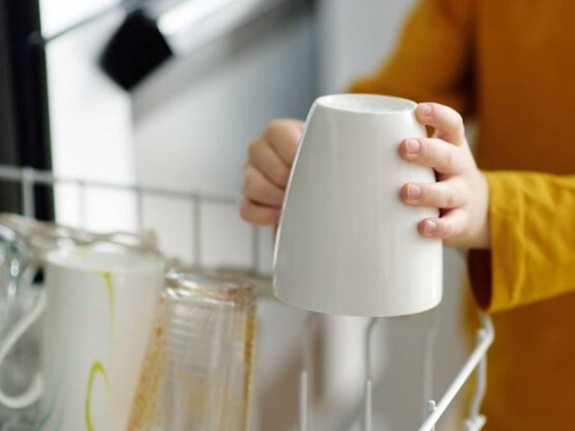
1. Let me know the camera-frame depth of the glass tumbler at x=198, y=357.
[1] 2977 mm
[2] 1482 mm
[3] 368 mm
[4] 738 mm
[4]
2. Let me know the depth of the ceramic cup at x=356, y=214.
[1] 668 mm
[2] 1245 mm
[1]
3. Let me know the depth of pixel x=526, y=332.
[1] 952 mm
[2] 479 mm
[1]
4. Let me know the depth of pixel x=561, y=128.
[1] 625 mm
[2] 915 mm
[2]
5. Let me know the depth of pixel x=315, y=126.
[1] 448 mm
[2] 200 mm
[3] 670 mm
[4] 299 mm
[3]
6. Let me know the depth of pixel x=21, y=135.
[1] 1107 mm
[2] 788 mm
[1]
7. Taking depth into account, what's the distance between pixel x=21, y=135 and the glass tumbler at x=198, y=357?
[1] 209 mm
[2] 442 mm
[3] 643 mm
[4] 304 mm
[2]
